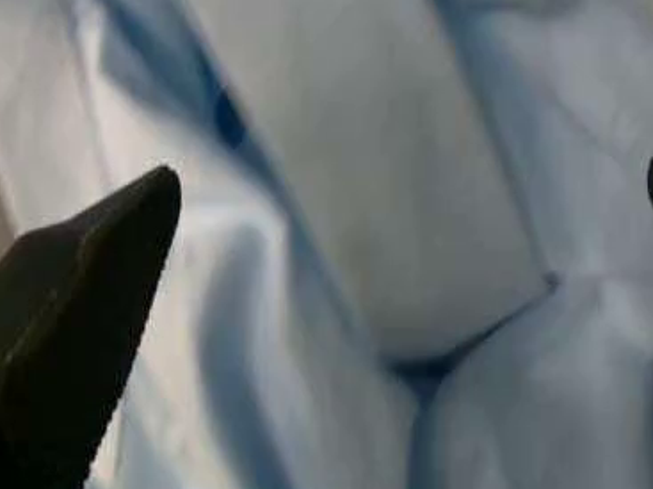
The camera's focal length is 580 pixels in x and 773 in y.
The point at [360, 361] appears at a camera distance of 15.3 cm.
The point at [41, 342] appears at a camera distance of 7.8 cm.
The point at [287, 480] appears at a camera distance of 15.0 cm.
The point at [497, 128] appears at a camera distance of 14.1 cm.
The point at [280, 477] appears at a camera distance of 15.1 cm.
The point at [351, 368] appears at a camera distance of 15.2 cm.
